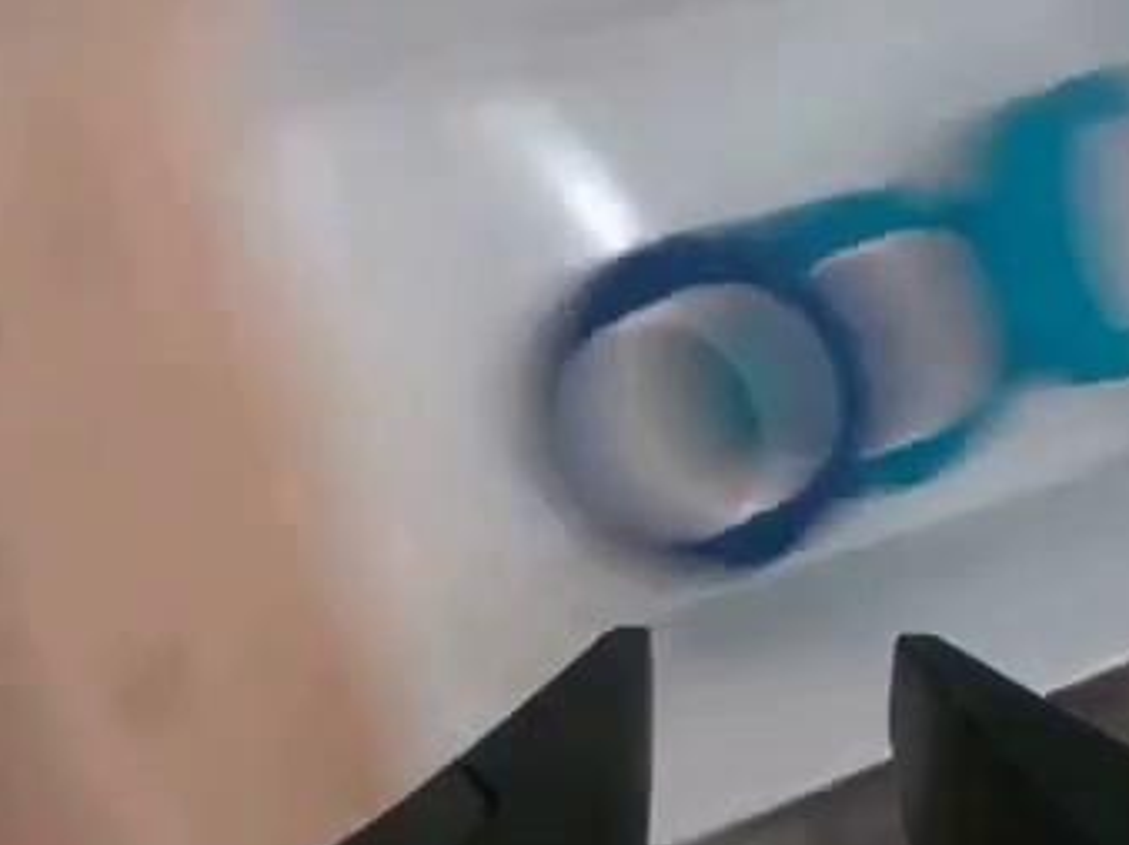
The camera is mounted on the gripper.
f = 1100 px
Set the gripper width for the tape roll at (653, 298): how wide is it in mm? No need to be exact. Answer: 59 mm
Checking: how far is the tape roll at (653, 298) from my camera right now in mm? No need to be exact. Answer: 187 mm
